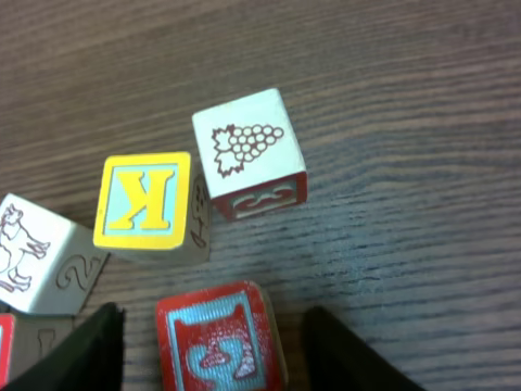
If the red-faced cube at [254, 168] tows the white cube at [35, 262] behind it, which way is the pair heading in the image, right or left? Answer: right
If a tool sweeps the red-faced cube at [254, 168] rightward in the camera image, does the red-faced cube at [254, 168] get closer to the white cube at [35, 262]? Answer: no
